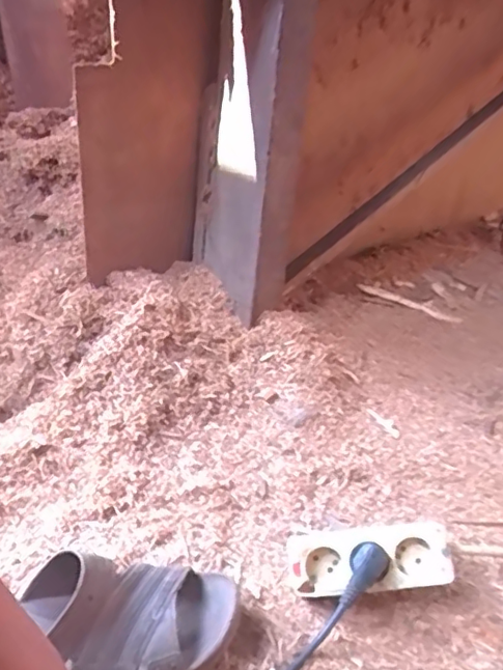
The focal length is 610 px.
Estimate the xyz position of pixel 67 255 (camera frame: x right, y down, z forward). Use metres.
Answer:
(-0.314, -0.136, 1.021)

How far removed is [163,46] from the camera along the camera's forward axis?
894 millimetres

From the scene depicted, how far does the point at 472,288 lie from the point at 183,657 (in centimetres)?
93.6

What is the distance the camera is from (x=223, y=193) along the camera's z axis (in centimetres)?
95.4

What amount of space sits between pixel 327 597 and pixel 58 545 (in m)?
0.297

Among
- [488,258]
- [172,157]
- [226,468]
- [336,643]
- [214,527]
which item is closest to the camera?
[336,643]

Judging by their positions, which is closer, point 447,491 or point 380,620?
point 380,620

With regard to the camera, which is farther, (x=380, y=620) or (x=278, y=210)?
(x=278, y=210)

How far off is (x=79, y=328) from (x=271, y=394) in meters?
0.319

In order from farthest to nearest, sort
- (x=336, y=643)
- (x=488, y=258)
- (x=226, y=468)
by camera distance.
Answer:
(x=488, y=258) > (x=226, y=468) > (x=336, y=643)

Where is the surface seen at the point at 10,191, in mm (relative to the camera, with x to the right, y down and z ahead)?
(-466, -278, 1149)

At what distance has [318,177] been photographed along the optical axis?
1181 mm

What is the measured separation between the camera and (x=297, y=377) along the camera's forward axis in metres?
0.871

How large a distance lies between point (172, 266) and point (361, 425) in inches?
16.91

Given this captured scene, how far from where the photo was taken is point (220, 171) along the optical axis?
957 mm

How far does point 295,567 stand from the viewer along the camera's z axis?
23.87 inches

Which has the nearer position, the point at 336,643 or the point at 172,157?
the point at 336,643

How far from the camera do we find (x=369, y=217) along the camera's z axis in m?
1.093

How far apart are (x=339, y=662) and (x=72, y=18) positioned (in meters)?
1.247

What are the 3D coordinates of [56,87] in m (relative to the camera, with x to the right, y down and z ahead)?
(-0.405, -0.513, 1.235)

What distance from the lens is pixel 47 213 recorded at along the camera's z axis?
43.97 inches

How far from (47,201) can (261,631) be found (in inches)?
33.75

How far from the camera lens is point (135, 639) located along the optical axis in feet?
1.737
